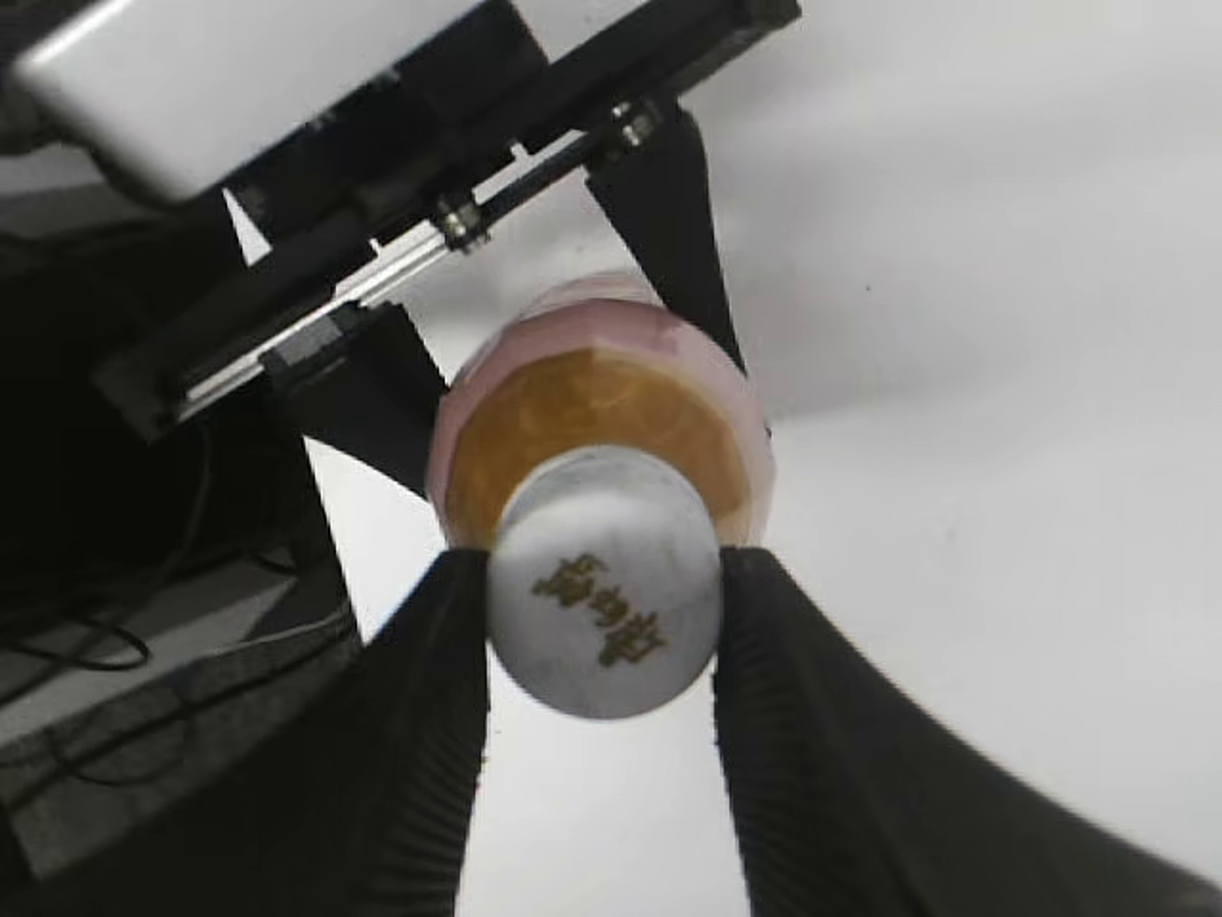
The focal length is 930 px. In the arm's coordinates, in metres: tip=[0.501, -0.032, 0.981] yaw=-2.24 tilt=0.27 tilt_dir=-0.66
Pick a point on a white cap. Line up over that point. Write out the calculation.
White cap: pixel (606, 604)
Spot straight below the gripper: (606, 620)
Gap right in the picture: about 0.000 m
Gap up in the picture: about 0.009 m
Picture right, in the arm's axes = (cos(yaw), sin(yaw)) = (cos(-2.24), sin(-2.24)) = (-0.620, -0.784)
Picture up, in the arm's axes = (-sin(yaw), cos(yaw)) = (0.784, -0.620)
Move = gap right * picture right + gap up * picture up = 0.000 * (-0.620, -0.784) + 0.009 * (0.784, -0.620) = (0.007, -0.006) m
New position = tip + move = (0.501, -0.032) + (0.007, -0.006) = (0.508, -0.038) m
Distance to move = sqrt(0.007^2 + (-0.006)^2) = 0.009 m
Lined up to begin with (within 0.02 m)? 0.009 < 0.02, so yes
